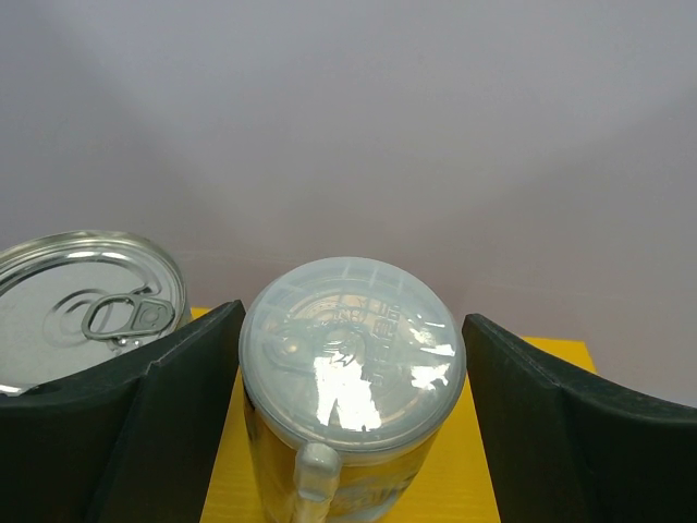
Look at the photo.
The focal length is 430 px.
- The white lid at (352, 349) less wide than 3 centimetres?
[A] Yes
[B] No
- B
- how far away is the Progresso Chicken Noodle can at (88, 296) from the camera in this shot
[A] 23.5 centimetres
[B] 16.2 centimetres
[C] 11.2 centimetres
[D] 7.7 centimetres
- B
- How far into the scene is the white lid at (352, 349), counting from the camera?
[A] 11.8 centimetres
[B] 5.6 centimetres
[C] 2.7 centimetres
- A
